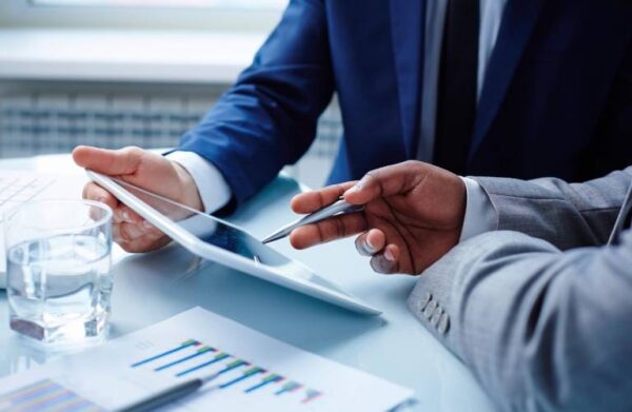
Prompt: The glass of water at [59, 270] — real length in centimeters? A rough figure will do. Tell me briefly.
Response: Roughly 10 centimetres at its longest.

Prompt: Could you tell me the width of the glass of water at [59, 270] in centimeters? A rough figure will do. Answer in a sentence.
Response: It measures about 7 centimetres.

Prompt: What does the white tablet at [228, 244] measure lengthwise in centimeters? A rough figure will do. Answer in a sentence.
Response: It measures roughly 23 centimetres.

